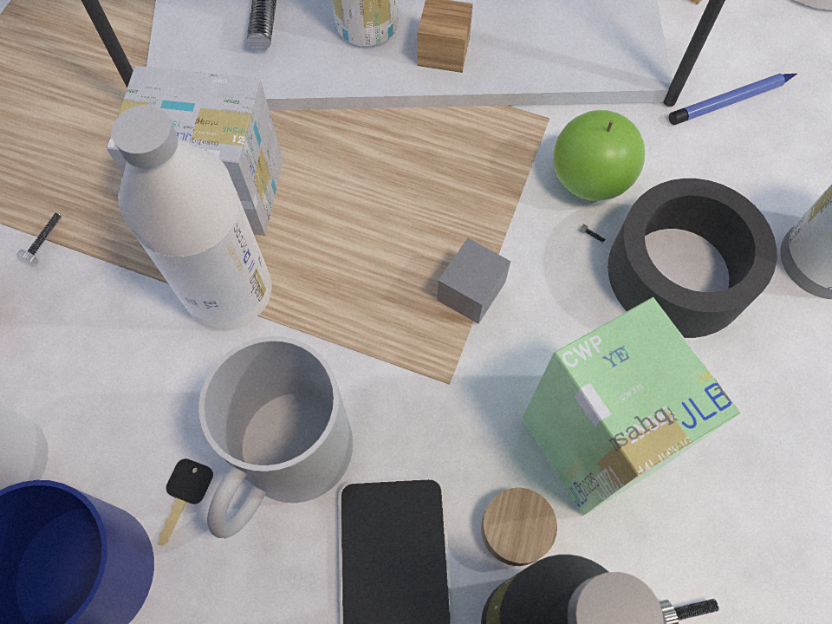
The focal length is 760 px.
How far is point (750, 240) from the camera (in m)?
0.533
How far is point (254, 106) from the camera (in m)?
0.513
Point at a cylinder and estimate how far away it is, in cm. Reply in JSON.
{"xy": [518, 527], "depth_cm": 47.9}
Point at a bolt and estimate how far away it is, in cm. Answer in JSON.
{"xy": [38, 242], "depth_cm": 57.0}
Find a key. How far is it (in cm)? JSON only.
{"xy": [185, 491], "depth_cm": 50.5}
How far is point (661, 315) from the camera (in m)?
0.411
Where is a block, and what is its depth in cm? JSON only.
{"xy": [444, 35], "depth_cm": 59.3}
